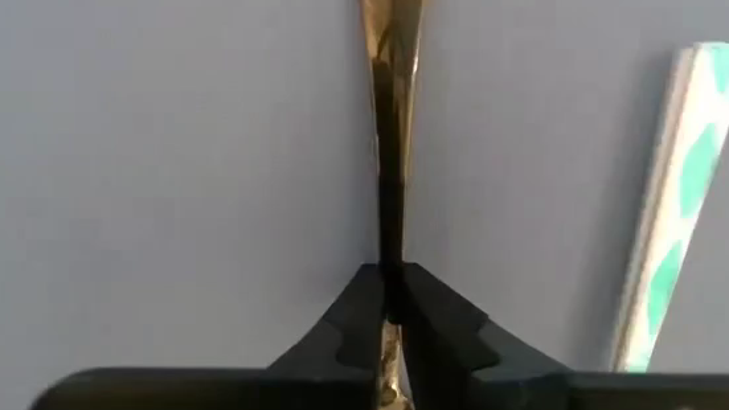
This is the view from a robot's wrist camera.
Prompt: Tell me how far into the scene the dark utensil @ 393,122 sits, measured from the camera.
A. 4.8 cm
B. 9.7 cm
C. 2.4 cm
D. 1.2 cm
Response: B

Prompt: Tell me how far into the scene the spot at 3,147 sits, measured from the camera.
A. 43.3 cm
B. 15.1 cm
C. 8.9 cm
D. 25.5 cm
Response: C

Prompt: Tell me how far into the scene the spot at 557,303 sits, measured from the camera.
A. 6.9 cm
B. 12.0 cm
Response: B

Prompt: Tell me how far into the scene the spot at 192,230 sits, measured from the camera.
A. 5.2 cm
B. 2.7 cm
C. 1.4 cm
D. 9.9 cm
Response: D

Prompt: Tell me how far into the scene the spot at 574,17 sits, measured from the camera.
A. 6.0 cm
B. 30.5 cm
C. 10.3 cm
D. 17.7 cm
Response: C

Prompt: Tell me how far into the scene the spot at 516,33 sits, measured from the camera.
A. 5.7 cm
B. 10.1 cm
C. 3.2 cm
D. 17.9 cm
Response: B

